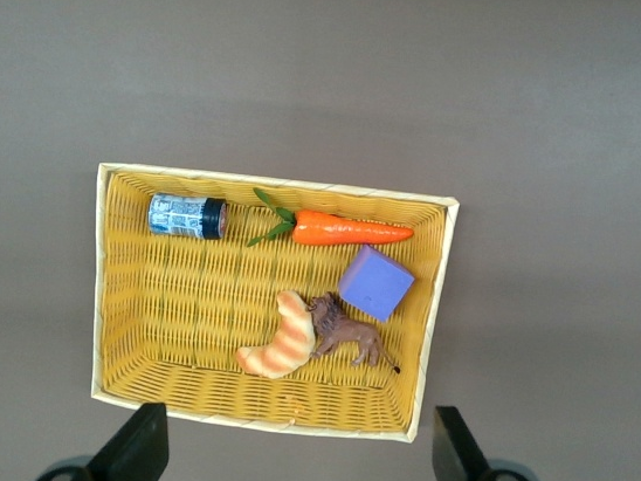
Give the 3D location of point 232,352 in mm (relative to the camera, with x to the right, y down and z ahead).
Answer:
(-113, 144, 581)

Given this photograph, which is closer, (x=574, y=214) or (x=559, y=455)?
(x=574, y=214)

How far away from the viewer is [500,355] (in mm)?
571

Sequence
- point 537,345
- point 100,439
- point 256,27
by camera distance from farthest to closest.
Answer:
point 100,439 → point 537,345 → point 256,27

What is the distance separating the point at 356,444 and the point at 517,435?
216 millimetres

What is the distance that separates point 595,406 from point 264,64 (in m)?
0.60

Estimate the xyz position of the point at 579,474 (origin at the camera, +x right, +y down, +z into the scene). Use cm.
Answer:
(35.1, 31.8, 59.0)

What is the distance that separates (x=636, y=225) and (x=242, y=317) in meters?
0.50

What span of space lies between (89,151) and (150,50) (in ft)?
0.46

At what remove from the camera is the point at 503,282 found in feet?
1.83

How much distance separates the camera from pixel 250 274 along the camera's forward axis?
56.5 cm

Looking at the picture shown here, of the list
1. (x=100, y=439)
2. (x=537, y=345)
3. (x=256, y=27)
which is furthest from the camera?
(x=100, y=439)

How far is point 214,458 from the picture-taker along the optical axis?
606 mm

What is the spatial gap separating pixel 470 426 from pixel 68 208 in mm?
584

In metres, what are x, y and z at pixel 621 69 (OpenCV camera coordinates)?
(0.353, -0.200, 0.519)

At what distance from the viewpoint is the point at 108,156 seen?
1.816 feet

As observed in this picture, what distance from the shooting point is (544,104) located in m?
0.53

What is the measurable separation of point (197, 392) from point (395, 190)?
1.142 ft

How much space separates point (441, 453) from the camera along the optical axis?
0.440 ft

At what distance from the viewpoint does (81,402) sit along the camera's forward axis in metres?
0.60

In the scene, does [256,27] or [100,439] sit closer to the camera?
[256,27]

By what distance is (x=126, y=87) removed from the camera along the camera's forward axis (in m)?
0.54

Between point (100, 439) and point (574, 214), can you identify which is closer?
point (574, 214)
